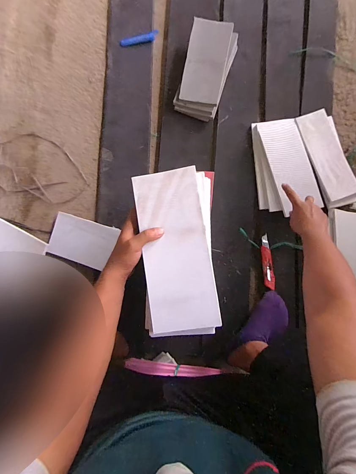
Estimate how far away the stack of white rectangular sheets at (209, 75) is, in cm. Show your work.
Edge pixels: (218, 21), (194, 118)
True size parallel to the image plane ~ 32.4 cm
Size in the image = sqrt((218 - 194)**2 + (118 - 21)**2) = 100 px
Focal length ~ 250 px
Distance = focal length * true size / size in the image = 250 * 32.4 / 100 = 81.0 cm
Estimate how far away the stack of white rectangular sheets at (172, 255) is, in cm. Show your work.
Edge pixels: (169, 170), (188, 334)
True size parallel to the image plane ~ 29.9 cm
Size in the image = sqrt((188 - 169)**2 + (334 - 170)**2) = 165 px
Distance = focal length * true size / size in the image = 250 * 29.9 / 165 = 45.3 cm
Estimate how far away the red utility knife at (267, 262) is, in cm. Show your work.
Edge pixels: (265, 234), (271, 290)
True size parallel to the image plane ~ 17.3 cm
Size in the image = sqrt((271 - 265)**2 + (290 - 234)**2) = 56 px
Distance = focal length * true size / size in the image = 250 * 17.3 / 56 = 77.2 cm
